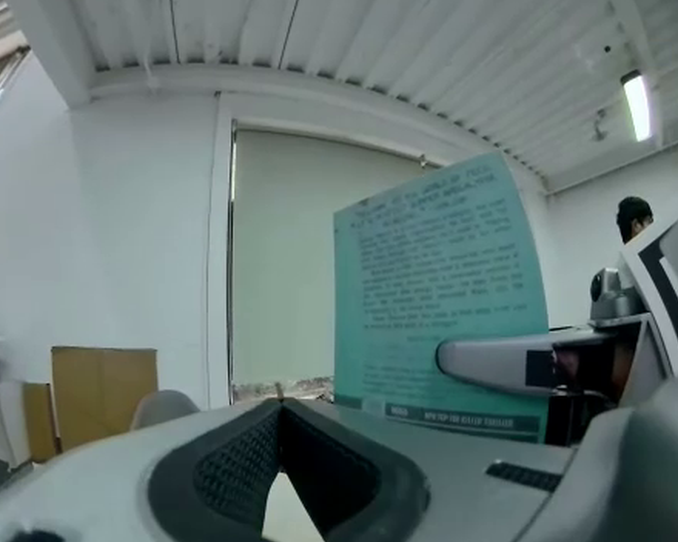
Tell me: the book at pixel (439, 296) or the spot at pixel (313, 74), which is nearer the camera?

book at pixel (439, 296)

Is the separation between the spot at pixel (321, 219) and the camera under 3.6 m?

Yes.

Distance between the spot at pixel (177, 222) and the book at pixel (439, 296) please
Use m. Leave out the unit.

1.35

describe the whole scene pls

A teal printed book or booklet stands upright near the middle, with a grey finger-like part in front of it and dark padded gripper parts along the bottom. Behind it are white walls, a large pale panel like a shutter or door, and a corrugated white ceiling with a lit tube light at the right. Brown cardboard leans at the lower left, and a person with dark hair or a dark cap is partly visible at the right edge.

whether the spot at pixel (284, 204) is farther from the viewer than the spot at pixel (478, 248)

Yes.

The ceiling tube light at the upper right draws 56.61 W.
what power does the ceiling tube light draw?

The ceiling tube light draws 56.61 W.

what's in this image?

A wide-angle gripper camera view of a white-walled room, with a teal book or booklet covered in printed text standing upright in a grey gripper finger's reach.

